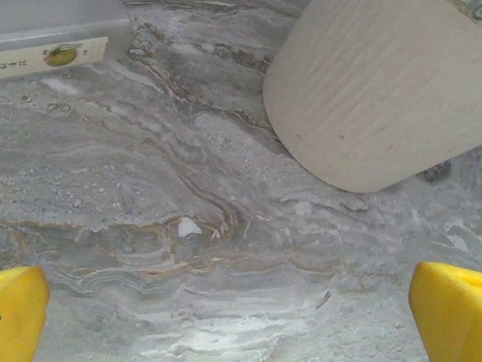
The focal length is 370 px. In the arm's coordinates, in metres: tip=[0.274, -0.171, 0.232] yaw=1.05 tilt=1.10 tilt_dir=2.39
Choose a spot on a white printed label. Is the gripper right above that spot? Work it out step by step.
White printed label: at (25, 61)
Spot straight below the gripper: (102, 356)
Error right in the image ≈ -0.108 m
Error up in the image ≈ 0.212 m
Image right, in the arm's axes = (cos(yaw), sin(yaw)) = (cos(1.05), sin(1.05)) = (0.498, 0.867)
Image up, in the arm's axes = (-sin(yaw), cos(yaw)) = (-0.867, 0.498)
Move = error right · image right + error up · image up = -0.108 · (0.498, 0.867) + 0.212 · (-0.867, 0.498) = (-0.238, 0.012) m
Target = tip + move = (0.274, -0.171) + (-0.238, 0.012) = (0.036, -0.159) m
Length of the move = √((-0.238)² + 0.012²) = 0.238 m
Lined up (within 0.02 m)? 0.238 ≥ 0.02, so no
